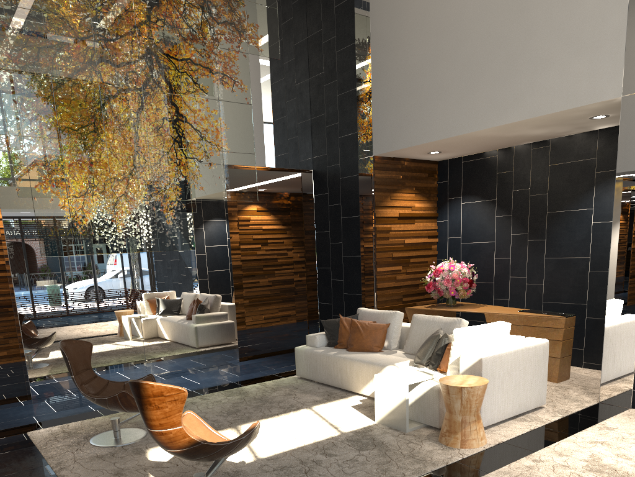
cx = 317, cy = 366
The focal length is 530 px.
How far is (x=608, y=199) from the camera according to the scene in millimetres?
6147

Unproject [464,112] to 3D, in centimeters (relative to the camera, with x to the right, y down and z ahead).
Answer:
(164, -285, 600)

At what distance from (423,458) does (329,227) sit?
5.02m

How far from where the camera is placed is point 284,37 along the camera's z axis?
7.67 metres

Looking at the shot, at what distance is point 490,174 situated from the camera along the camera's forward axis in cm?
730

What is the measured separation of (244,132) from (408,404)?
398 centimetres

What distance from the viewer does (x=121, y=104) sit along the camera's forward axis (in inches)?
222

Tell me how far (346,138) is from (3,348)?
6.34 m

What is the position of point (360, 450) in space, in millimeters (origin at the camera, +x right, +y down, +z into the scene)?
(348, 673, 4317)

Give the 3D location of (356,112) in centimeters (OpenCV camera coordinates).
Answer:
(53, -350, 734)

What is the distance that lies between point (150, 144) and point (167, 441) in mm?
4063

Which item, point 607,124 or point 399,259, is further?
point 399,259

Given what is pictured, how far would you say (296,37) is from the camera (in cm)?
778

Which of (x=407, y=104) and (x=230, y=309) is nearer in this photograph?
(x=407, y=104)

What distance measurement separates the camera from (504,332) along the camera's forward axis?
4976 millimetres

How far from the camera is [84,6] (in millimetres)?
5306

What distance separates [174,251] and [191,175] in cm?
126

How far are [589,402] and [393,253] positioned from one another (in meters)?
3.48

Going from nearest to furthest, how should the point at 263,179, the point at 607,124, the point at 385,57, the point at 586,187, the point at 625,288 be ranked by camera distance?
the point at 625,288 < the point at 607,124 < the point at 586,187 < the point at 385,57 < the point at 263,179

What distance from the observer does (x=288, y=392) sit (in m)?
6.15

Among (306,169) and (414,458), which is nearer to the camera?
(414,458)

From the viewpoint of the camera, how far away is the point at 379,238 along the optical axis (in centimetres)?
750

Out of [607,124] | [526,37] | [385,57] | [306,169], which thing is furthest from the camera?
[306,169]
